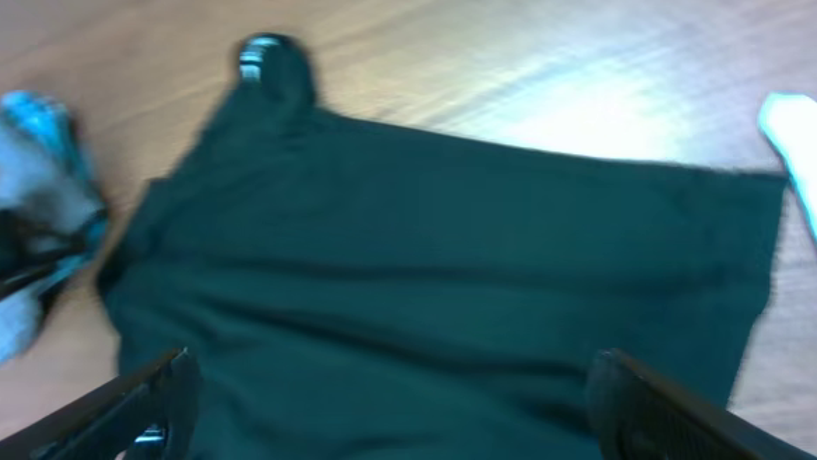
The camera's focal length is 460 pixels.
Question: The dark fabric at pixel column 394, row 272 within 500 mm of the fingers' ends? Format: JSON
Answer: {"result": true}

